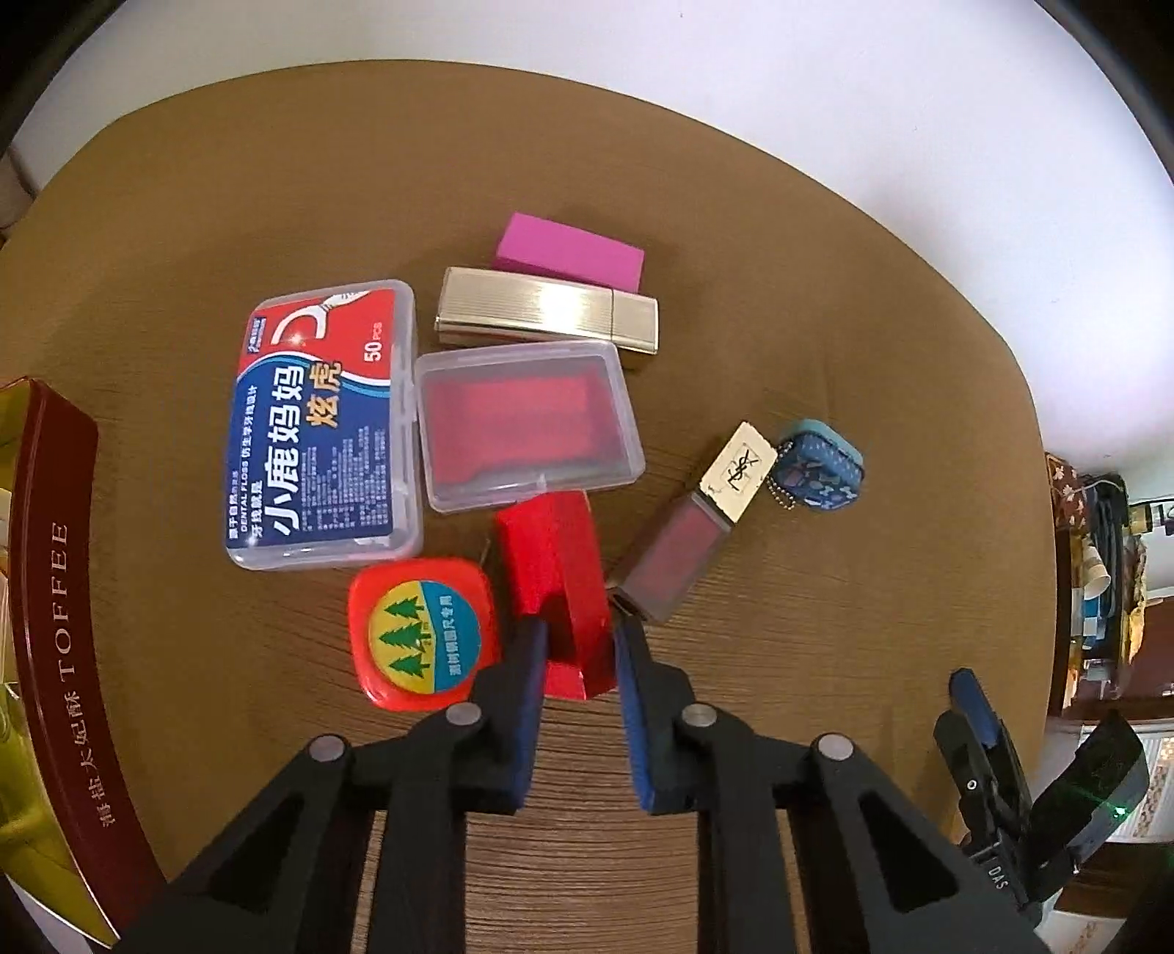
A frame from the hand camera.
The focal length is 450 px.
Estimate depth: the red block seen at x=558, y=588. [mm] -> 125 millimetres
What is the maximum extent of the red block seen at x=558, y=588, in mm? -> 59 millimetres
